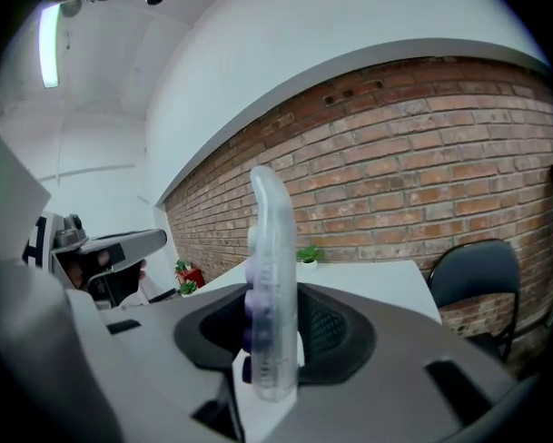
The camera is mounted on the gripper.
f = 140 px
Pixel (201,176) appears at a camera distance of 36.4 inches.
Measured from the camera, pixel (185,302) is 2.6 inches away.
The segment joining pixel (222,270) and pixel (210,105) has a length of 44.3 inches.
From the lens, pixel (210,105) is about 20.1 inches away.
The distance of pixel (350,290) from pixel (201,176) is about 43.8 inches.
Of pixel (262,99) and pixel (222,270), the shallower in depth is pixel (262,99).
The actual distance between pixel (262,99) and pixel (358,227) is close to 22.7 inches.
